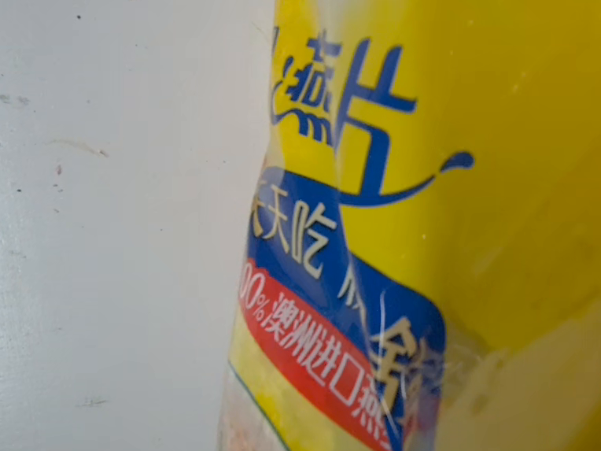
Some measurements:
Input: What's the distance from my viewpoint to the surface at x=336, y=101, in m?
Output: About 0.113 meters
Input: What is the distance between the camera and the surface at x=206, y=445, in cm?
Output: About 26.3 centimeters
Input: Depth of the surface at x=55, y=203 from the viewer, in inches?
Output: About 9.8 inches
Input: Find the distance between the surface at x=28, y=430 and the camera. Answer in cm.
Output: About 25.2 centimeters
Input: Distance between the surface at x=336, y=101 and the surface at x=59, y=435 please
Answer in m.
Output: About 0.203 meters
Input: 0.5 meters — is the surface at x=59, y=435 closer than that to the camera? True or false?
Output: True
